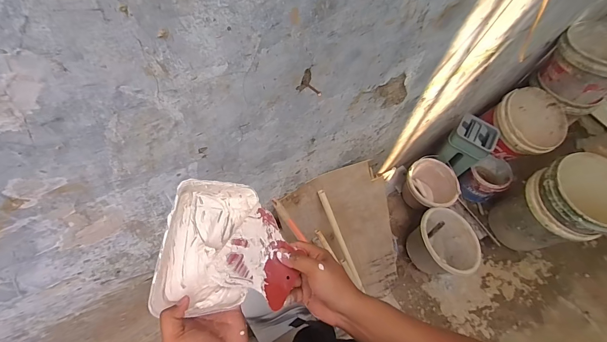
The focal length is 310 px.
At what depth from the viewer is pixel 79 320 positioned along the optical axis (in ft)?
2.635

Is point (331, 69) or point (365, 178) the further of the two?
point (365, 178)

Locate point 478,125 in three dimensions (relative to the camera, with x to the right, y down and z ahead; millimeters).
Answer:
(847, -218, 1506)

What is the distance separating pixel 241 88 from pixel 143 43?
0.531ft

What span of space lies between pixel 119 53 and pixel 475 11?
2.573 ft

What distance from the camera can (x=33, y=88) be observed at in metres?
0.299

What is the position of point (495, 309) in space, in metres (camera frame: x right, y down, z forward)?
(0.919, 0.661, 1.487)

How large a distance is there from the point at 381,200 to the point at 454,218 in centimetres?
54.3

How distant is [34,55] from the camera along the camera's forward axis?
0.278m

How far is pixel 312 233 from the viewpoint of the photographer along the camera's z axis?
1.101 metres

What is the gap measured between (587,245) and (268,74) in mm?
2114

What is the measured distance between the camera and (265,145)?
662 millimetres

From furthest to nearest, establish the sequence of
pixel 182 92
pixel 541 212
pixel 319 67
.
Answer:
1. pixel 541 212
2. pixel 319 67
3. pixel 182 92

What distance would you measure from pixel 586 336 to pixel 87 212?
82.78 inches

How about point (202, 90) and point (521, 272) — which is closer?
point (202, 90)

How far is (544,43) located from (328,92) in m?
1.436

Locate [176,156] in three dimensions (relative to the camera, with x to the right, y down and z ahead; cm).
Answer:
(-21.0, -2.4, 51.5)

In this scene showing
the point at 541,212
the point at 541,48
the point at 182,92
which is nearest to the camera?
the point at 182,92

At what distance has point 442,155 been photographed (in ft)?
5.174

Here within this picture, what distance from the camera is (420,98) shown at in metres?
1.036

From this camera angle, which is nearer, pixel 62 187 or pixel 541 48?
pixel 62 187

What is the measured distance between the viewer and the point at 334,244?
1159 millimetres

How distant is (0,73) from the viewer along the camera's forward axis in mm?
274
